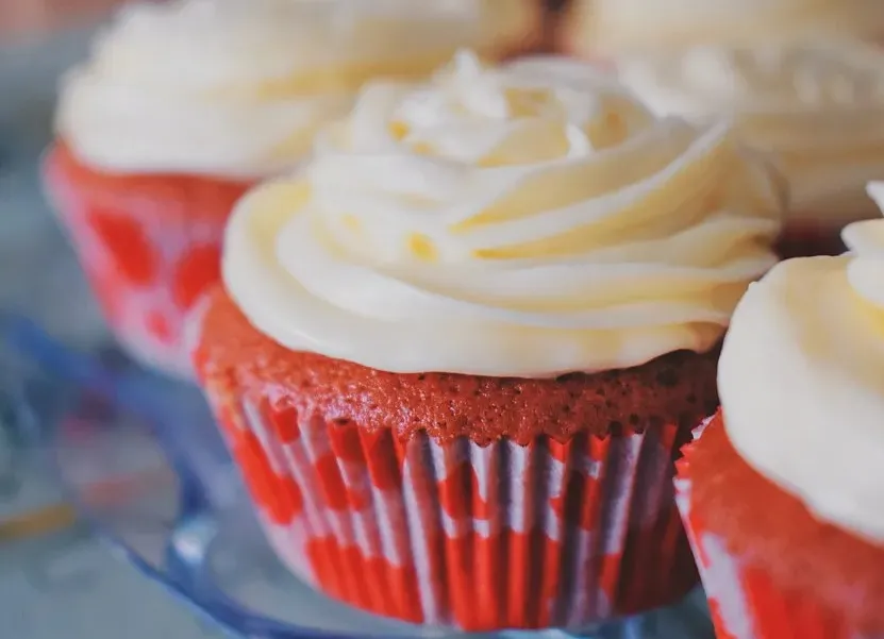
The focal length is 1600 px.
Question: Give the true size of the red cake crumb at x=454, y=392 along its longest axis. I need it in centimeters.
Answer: 6.2 centimeters, roughly.

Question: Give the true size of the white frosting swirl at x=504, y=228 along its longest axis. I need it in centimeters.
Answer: 6.9 centimeters, roughly.

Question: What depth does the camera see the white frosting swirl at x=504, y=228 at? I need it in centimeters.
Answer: Depth: 19.6 centimeters.

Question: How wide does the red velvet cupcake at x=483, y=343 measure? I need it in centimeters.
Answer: I'd put it at 7.3 centimeters.

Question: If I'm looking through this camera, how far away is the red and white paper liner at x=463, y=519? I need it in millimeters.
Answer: That's 204 millimeters.

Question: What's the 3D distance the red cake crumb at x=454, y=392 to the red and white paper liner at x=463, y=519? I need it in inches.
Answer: That's roughly 0.8 inches.

